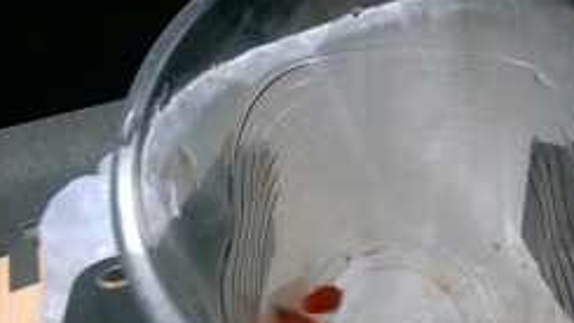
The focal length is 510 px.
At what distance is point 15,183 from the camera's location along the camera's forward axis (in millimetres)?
1364

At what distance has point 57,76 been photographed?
120.4 cm

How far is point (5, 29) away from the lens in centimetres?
109.2

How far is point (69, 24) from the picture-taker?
3.636ft

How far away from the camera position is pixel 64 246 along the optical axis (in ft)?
0.618
